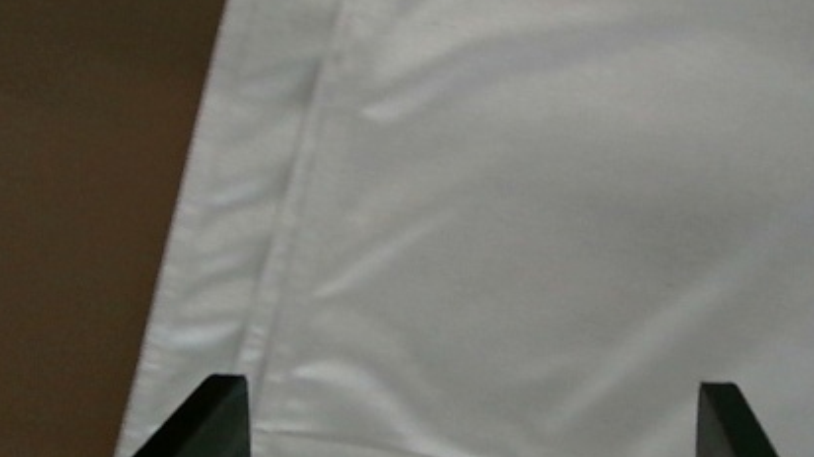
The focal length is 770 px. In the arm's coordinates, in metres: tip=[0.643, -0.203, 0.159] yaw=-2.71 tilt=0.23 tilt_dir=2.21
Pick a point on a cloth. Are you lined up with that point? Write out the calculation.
Cloth: at (684, 32)
Going straight down, the gripper lands at: (478, 160)
Gap right in the picture ≈ 0.084 m
Gap up in the picture ≈ 0.051 m
Picture right, in the arm's axes = (cos(yaw), sin(yaw)) = (cos(-2.71), sin(-2.71)) = (-0.908, -0.418)
Picture up, in the arm's axes = (-sin(yaw), cos(yaw)) = (0.418, -0.908)
Move = gap right × picture right + gap up × picture up = 0.084 × (-0.908, -0.418) + 0.051 × (0.418, -0.908) = (-0.055, -0.081) m
New position = tip + move = (0.643, -0.203) + (-0.055, -0.081) = (0.588, -0.284) m
Length of the move = √((-0.055)² + (-0.081)²) = 0.098 m
Lined up (within 0.02 m)? 0.098 ≥ 0.02, so no
